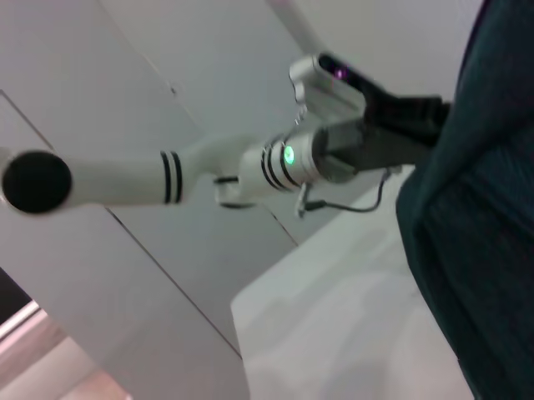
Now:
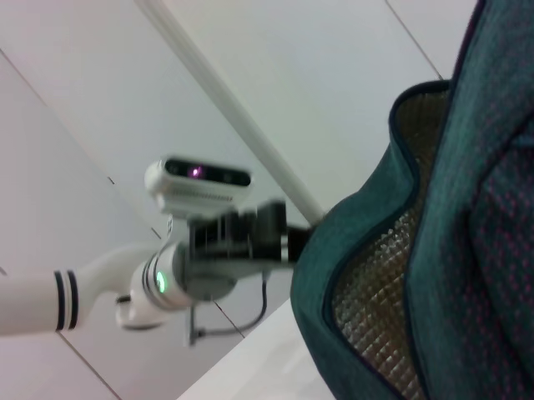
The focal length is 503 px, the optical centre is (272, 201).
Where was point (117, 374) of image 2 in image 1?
[179, 260]
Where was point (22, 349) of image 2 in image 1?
[95, 233]
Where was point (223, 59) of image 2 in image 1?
out of view
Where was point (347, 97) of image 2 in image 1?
out of view
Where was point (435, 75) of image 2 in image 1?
out of view
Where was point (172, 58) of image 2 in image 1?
out of view
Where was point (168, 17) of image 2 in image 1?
out of view
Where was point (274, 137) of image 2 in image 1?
[335, 37]
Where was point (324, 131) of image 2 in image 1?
[390, 30]
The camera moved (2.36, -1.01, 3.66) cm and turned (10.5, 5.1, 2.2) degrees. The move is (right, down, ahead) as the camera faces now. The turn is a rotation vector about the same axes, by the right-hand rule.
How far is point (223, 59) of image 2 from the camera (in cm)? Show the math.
Same point in image 1: out of view, so can't triangulate
Depth ≈ 112.8 cm
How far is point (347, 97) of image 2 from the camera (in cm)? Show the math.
Same point in image 1: out of view, so can't triangulate
Depth ≈ 83.1 cm
